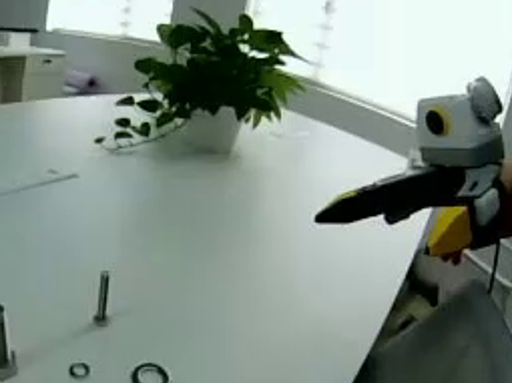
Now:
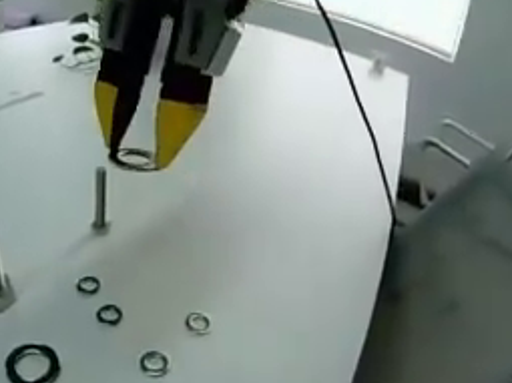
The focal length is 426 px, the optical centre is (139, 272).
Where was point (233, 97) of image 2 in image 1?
[256, 198]
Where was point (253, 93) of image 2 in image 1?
[277, 194]
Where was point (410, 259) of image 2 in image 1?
[382, 375]
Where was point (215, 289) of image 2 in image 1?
out of view
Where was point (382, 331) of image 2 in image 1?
out of view
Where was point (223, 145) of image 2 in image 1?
[232, 250]
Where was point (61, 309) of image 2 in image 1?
out of view
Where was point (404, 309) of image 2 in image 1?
out of view
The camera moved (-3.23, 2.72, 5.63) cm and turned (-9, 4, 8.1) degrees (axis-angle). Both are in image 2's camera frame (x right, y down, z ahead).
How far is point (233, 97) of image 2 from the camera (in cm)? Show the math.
Same point in image 1: (256, 198)
Lens distortion: too large to triangulate
Depth ≈ 74.6 cm
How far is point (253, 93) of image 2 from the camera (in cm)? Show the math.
Same point in image 1: (277, 194)
Lens distortion: too large to triangulate
Depth ≈ 78.3 cm
